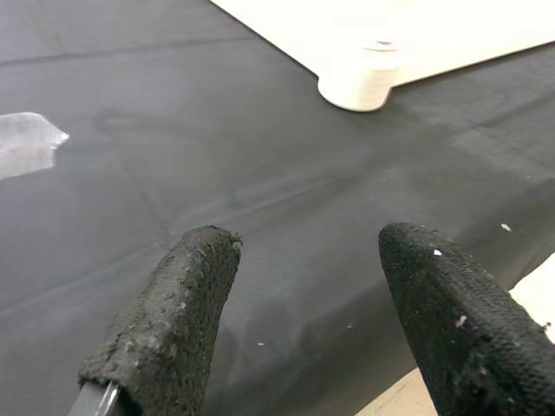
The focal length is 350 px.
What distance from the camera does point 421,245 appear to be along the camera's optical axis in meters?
0.082

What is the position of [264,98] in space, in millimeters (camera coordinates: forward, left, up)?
(279, 15, 88)

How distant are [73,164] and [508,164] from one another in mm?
295

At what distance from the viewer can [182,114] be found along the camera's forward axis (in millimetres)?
247

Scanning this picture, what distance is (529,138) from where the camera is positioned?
29.6 cm

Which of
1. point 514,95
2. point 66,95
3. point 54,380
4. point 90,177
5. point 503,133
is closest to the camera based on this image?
point 54,380

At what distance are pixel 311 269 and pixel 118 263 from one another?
9.0 centimetres

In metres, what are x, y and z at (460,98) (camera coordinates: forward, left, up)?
(0.329, -0.166, 0.104)

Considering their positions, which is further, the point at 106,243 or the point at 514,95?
the point at 514,95

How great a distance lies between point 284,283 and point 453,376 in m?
0.104

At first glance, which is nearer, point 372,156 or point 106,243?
point 106,243

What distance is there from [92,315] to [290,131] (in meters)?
0.170

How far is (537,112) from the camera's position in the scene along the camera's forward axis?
33.3cm

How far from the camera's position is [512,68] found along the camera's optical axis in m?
0.399

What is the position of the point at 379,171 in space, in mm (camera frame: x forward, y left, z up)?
(235, -64, 25)

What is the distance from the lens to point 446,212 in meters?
0.217

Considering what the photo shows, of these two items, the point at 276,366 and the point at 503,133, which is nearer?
the point at 276,366

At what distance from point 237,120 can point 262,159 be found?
4.5cm

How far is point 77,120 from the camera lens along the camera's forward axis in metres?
0.226

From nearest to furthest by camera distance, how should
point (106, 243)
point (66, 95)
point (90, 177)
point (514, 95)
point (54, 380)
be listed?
point (54, 380) < point (106, 243) < point (90, 177) < point (66, 95) < point (514, 95)

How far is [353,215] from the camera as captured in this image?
0.204m

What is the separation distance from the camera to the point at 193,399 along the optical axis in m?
0.068
